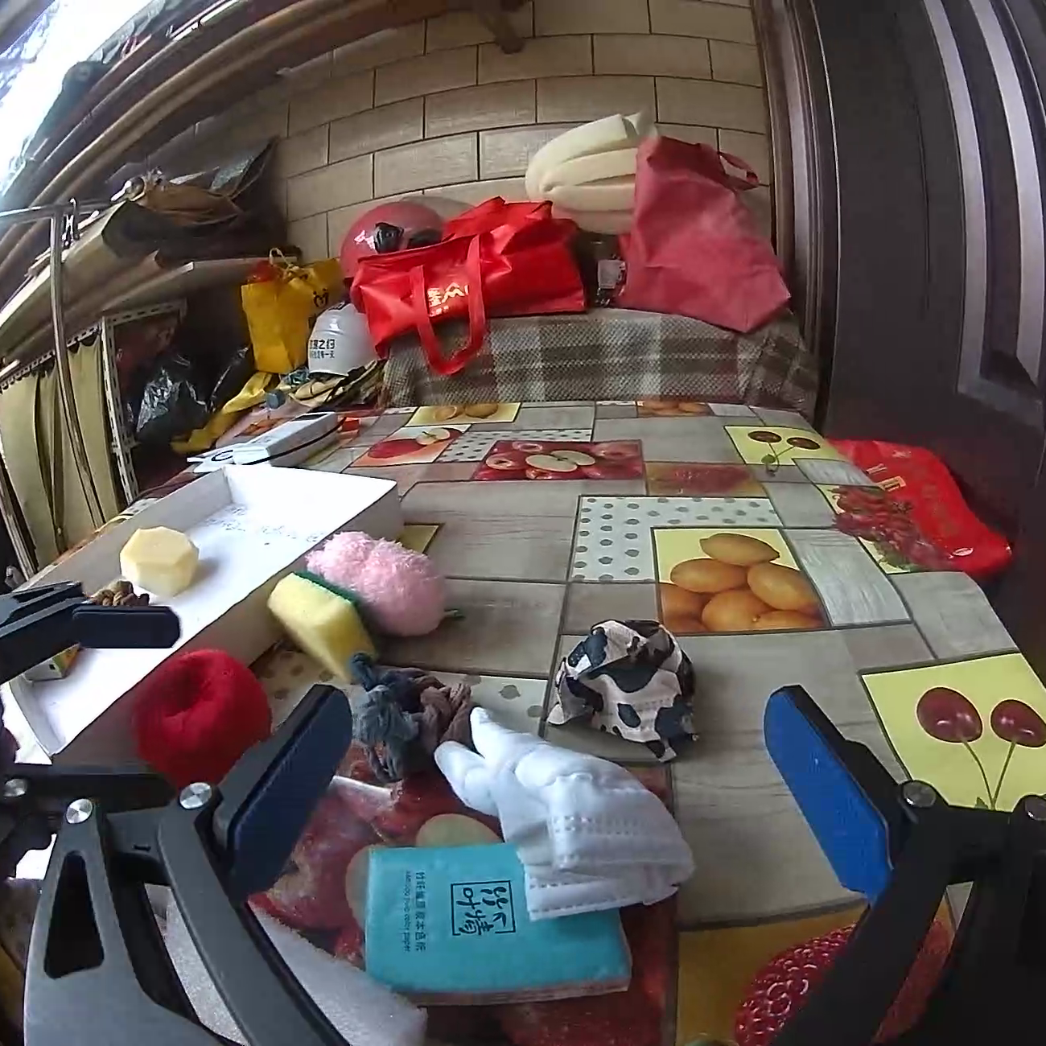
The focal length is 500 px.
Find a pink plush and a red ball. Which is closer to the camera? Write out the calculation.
Pink plush: at (395, 582), depth ≈ 23.6 cm
Red ball: at (203, 710), depth ≈ 15.4 cm
Compare the depths: 15.4 < 23.6
Closer to the camera: red ball
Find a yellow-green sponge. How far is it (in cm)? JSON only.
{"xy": [315, 615], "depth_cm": 21.7}
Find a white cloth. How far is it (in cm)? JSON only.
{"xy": [596, 840], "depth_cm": 10.4}
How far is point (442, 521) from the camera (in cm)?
38.9
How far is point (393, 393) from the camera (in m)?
0.857
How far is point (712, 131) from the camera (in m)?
0.784
